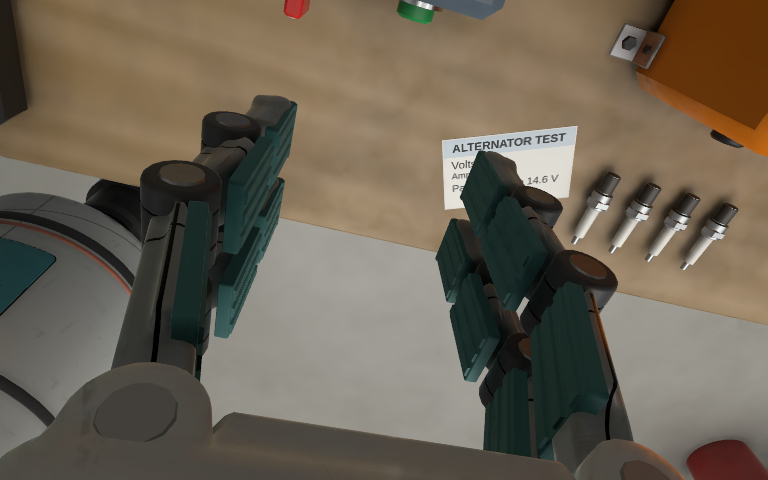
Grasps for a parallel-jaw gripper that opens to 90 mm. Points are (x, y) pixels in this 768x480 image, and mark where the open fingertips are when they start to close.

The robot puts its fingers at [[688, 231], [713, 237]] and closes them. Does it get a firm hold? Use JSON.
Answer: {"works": true}

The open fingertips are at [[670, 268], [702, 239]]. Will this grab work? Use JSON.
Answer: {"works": false, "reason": "finger_hits_object"}

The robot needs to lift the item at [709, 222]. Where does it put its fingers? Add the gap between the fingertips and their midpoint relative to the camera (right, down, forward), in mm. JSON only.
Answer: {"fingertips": [[682, 227], [727, 232]], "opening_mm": 52, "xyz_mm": [343, -10, 485]}

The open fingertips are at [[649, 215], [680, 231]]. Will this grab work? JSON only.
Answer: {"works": true}

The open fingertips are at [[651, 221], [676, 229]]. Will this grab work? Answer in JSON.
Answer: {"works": true}

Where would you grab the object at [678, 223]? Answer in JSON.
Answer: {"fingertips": [[644, 215], [677, 239]]}

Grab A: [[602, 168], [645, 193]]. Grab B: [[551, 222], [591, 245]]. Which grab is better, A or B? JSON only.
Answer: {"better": "B", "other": "blocked"}

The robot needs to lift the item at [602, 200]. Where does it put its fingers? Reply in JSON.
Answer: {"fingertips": [[569, 197], [606, 213]]}

